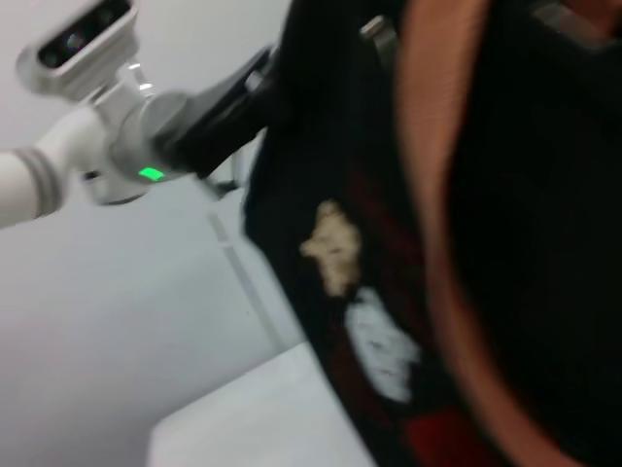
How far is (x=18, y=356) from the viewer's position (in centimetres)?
73.3

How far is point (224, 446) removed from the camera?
64.7cm

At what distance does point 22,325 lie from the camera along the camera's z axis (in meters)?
0.730

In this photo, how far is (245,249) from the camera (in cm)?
79.7

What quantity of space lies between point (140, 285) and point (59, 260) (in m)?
0.100

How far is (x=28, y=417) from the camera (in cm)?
74.2

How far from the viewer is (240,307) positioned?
800 millimetres

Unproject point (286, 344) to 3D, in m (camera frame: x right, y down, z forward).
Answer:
(-0.044, 0.155, 0.827)

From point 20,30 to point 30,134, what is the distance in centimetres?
12.2

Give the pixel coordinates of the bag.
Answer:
(544, 244)

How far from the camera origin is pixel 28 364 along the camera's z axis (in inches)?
29.02

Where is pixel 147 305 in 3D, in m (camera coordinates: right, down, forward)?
(-0.220, 0.092, 0.764)

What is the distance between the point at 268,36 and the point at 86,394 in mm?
523

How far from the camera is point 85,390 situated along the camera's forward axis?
75.8 centimetres

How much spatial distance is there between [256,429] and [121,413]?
0.226 m
